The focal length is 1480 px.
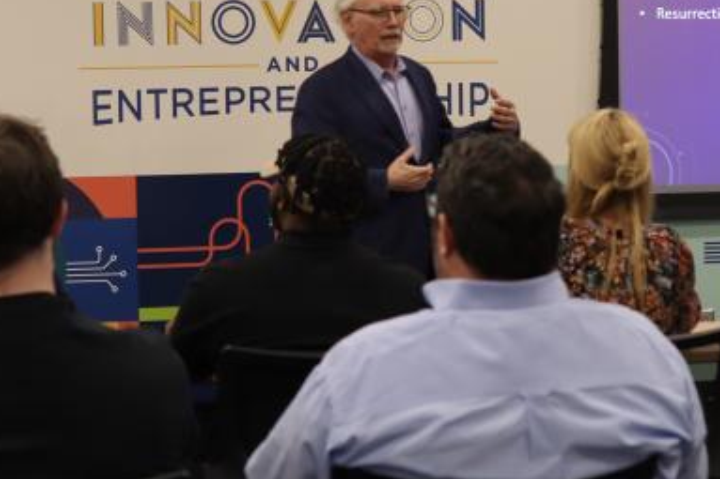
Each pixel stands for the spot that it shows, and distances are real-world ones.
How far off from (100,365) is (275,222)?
120 cm

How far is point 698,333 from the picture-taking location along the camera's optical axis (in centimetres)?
293

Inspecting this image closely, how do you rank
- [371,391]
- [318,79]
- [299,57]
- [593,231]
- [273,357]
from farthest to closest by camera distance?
[299,57], [318,79], [593,231], [273,357], [371,391]

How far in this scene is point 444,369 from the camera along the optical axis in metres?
1.91

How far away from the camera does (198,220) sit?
18.4ft

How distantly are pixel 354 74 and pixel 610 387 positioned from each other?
291cm

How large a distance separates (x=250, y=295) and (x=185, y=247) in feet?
8.90

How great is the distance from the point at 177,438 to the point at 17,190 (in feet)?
1.33

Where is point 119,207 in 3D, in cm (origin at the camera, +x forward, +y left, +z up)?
(557, 90, 12)

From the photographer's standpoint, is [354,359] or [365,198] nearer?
[354,359]

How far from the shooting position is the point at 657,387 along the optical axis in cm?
198

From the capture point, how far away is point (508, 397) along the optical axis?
1.90 m

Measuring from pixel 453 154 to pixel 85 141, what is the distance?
3.53 m

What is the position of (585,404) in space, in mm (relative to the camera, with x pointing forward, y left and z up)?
(1919, -292, -214)

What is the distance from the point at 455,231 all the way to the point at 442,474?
1.23 ft

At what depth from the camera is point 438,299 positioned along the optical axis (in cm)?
201

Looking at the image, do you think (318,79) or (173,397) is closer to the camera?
(173,397)

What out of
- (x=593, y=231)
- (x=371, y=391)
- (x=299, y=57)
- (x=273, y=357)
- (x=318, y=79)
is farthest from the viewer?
(x=299, y=57)

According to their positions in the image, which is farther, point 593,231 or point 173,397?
point 593,231

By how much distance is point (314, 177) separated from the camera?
300 centimetres

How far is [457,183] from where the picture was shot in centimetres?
210

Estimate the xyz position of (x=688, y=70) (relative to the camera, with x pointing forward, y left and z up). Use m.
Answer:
(5.82, -1.30, 0.67)

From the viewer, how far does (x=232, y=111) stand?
5594mm
